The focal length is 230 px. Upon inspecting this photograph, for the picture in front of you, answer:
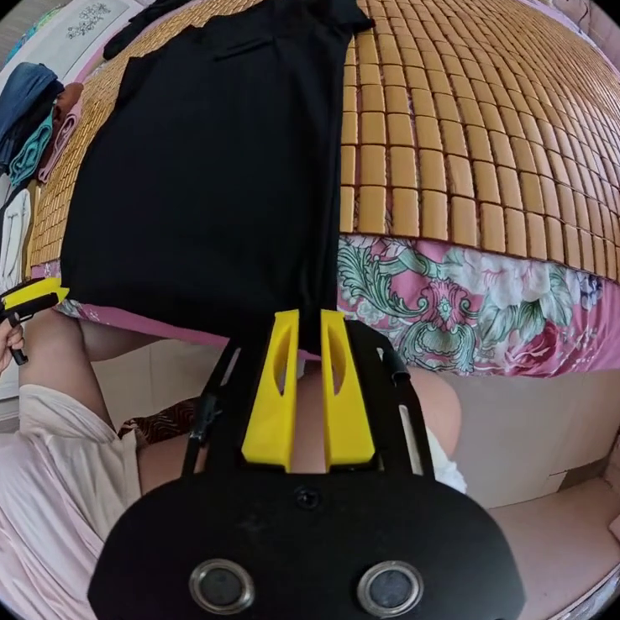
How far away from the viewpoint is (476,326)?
0.557 feet

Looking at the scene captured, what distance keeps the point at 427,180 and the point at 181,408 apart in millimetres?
589

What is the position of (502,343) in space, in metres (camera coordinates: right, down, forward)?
(0.171, 0.029, 0.166)

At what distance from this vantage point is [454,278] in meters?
0.170

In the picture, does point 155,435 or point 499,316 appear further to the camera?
point 155,435

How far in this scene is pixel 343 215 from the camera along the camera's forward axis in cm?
18.5

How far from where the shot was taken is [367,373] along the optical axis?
0.082 metres

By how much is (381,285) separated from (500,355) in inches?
5.27

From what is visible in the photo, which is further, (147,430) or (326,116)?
(147,430)

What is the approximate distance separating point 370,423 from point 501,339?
0.181m

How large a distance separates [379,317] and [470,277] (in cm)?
8.5

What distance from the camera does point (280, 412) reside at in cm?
6.8

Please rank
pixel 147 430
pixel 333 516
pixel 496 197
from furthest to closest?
pixel 147 430
pixel 496 197
pixel 333 516

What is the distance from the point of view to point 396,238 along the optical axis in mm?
178

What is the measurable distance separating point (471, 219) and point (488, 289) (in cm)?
5.9

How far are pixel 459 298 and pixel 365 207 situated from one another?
0.107 m

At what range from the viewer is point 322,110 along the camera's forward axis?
17.8 centimetres

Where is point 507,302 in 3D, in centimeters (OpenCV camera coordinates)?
(17.0, -0.7, 15.9)

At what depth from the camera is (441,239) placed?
0.545 feet

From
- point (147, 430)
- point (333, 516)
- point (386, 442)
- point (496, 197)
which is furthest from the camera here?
point (147, 430)

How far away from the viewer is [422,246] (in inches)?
6.85

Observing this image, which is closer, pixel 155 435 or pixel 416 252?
pixel 416 252

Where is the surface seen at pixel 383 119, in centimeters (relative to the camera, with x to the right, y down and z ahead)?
(6.9, -17.8, 17.2)
